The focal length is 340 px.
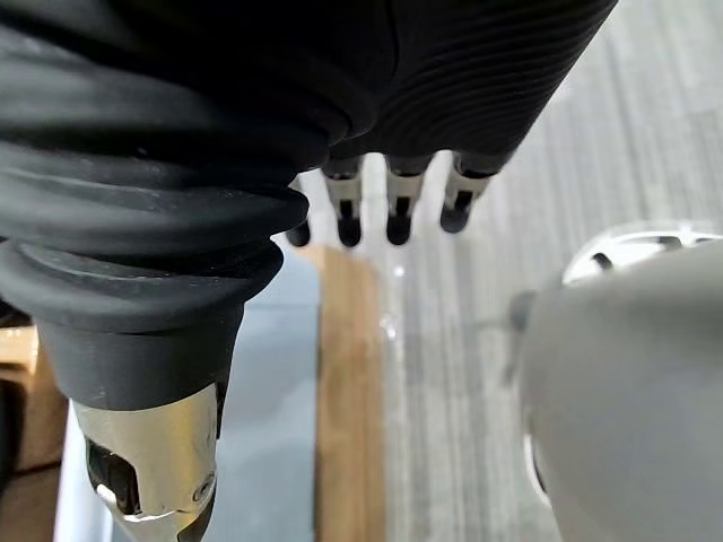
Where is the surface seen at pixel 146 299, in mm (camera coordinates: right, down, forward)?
(-31, 2, 52)

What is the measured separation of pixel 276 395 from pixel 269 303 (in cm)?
13.0

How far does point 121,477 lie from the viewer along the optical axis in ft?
0.220

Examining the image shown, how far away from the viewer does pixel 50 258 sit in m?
0.051

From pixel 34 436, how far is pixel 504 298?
599 millimetres

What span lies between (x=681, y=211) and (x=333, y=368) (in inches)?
22.74

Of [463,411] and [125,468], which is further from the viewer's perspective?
[463,411]

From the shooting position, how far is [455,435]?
59.1 cm

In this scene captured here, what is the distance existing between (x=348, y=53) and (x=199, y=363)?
58 mm

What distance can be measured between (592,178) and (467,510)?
1.896 feet

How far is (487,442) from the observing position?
0.568 m

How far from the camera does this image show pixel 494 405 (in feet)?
1.871

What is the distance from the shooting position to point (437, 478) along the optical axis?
596 mm

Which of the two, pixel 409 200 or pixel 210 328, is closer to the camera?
pixel 210 328

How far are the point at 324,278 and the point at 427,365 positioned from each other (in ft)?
0.806

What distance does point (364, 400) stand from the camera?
648 mm

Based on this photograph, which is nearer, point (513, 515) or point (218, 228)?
point (218, 228)

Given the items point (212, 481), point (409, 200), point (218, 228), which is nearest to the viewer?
point (218, 228)

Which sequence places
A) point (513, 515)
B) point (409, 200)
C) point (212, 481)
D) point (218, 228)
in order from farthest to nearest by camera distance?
point (513, 515), point (409, 200), point (212, 481), point (218, 228)

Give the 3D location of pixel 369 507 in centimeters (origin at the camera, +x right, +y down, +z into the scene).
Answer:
(3.1, 40.2, 61.7)

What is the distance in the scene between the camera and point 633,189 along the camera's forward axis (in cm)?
52.5

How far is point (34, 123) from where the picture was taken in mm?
39

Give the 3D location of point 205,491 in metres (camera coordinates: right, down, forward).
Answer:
(-0.035, 0.050, 0.082)
